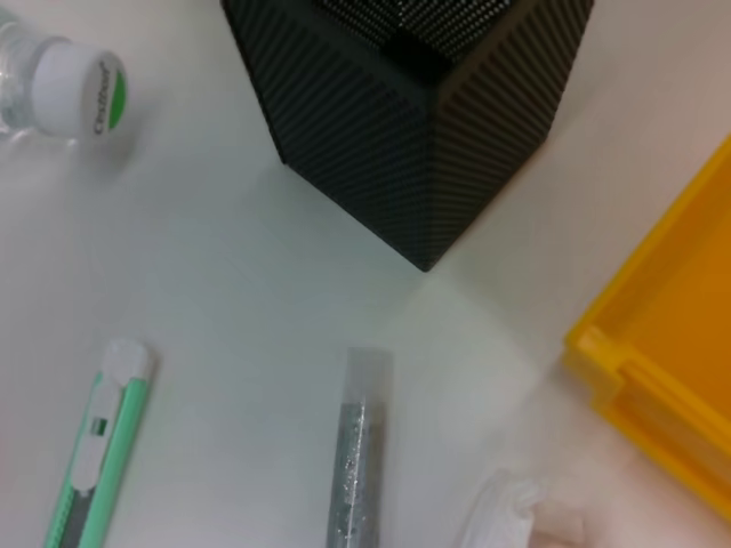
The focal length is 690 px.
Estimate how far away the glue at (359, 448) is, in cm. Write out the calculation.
Actual span ≈ 1.5 cm
Edge pixels: (336, 447), (384, 451)
Span in the image = √((384 − 336)² + (451 − 447)²) = 48 px
Depth = focal length × actual span ÷ span in the image = 690 × 1.5 ÷ 48 = 21.6 cm
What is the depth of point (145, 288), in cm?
24.4
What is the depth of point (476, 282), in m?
0.238
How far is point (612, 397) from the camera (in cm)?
19.0
